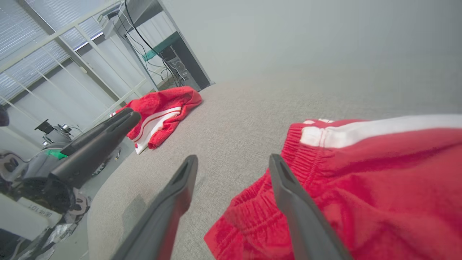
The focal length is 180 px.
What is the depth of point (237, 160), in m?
0.22
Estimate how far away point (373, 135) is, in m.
0.10
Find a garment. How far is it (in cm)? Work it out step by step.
Position in the image: (164, 107)
Endpoints: (153, 92), (171, 133)
Apparent size = sqrt((171 - 153)**2 + (133 - 92)**2) = 45 px
Physical size ~ 10.3 cm
Depth = focal length * physical size / apparent size = 180 * 10.3 / 45 = 41.2 cm
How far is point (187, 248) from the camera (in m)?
0.17
